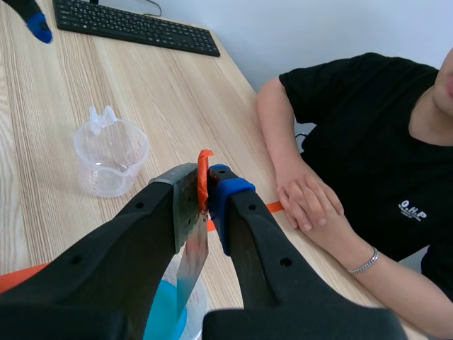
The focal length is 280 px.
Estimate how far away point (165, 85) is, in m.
0.63
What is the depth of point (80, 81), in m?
0.52
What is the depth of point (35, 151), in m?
0.40
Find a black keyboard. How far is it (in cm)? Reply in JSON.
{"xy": [76, 15], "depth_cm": 61.8}
